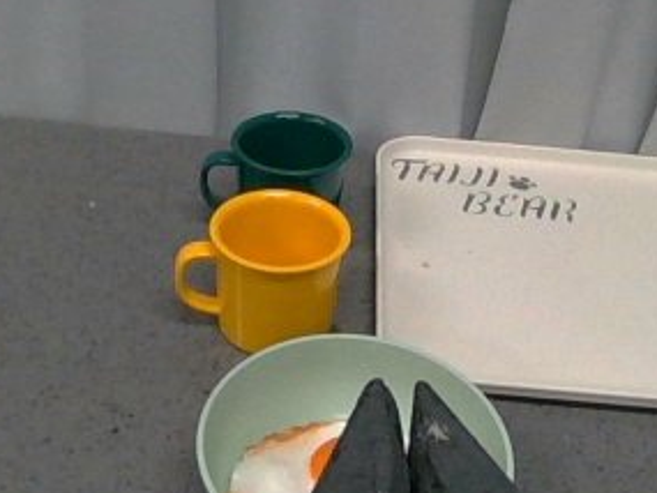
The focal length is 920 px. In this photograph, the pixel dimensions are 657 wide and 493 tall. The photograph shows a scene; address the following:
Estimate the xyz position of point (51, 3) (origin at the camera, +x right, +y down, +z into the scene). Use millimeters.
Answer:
(-203, -178, 669)

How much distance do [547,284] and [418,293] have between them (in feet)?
0.281

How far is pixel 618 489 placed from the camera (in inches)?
18.14

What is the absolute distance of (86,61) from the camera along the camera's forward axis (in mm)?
696

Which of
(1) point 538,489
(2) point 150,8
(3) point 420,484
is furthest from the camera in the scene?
(2) point 150,8

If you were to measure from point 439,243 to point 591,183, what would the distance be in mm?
152

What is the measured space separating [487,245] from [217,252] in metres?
0.214

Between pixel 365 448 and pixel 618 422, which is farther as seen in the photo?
pixel 618 422

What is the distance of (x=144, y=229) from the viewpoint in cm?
61.2

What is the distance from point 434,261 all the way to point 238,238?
0.487 feet

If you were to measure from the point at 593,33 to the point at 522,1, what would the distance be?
0.059 m

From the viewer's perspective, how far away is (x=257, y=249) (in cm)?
52.2

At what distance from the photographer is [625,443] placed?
486mm

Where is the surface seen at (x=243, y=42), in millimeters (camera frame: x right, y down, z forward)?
(-64, -153, 689)

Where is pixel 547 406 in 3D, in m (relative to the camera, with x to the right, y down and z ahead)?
(0.119, 0.087, 0.504)

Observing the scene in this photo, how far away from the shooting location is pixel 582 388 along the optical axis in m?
0.502

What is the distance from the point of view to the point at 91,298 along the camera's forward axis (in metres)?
0.547

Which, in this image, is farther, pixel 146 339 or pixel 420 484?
pixel 146 339

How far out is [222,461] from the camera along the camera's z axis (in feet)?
1.320

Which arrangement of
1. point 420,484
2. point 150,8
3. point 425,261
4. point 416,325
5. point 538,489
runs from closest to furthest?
point 420,484 < point 538,489 < point 416,325 < point 425,261 < point 150,8

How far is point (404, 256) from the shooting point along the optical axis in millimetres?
600

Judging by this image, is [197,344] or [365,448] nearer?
[365,448]

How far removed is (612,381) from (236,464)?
228 mm
